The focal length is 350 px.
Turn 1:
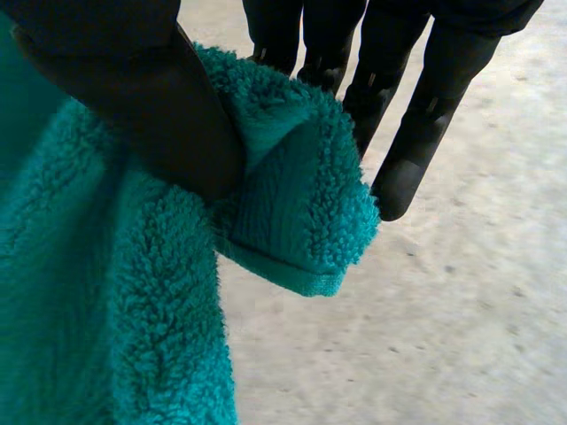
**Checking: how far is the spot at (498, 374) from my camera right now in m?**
About 0.502 m

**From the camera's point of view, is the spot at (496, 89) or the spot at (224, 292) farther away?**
The spot at (496, 89)

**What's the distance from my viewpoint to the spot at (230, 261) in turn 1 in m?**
About 0.554 m

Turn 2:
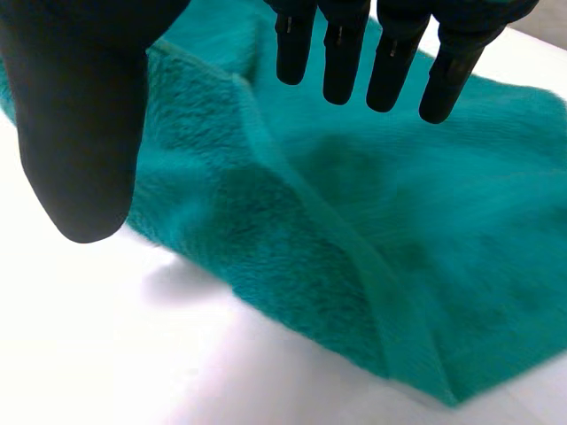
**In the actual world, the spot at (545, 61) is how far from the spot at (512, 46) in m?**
About 0.046 m

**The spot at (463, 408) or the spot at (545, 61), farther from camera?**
The spot at (545, 61)

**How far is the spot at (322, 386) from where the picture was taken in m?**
About 0.136 m

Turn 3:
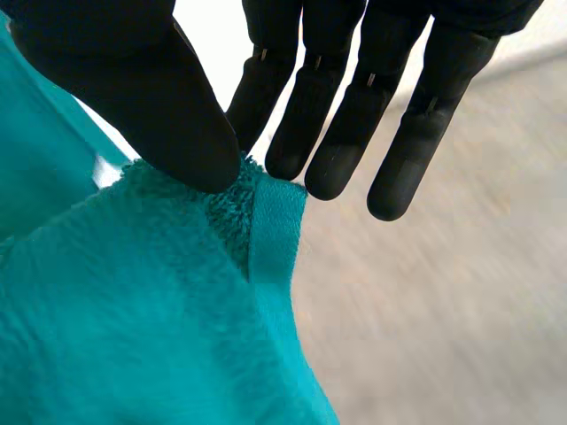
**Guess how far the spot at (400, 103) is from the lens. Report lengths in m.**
About 0.806 m

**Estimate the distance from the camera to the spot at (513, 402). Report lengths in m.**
About 0.464 m

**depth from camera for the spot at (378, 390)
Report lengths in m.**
About 0.527 m

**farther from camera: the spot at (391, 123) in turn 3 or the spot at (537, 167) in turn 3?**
The spot at (391, 123) in turn 3

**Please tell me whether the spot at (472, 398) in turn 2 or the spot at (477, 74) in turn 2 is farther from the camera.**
The spot at (477, 74) in turn 2

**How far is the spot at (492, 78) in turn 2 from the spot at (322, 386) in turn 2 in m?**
About 0.369 m

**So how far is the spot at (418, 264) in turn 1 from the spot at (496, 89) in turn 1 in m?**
About 0.362 m

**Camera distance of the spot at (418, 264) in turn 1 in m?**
About 0.548 m

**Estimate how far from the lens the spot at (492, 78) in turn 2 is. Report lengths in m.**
About 0.362 m

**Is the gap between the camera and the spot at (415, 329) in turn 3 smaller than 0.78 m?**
Yes

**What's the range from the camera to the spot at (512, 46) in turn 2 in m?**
About 0.460 m

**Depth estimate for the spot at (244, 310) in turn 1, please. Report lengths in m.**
About 0.534 m

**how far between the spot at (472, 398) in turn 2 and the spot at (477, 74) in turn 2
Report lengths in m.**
About 0.339 m

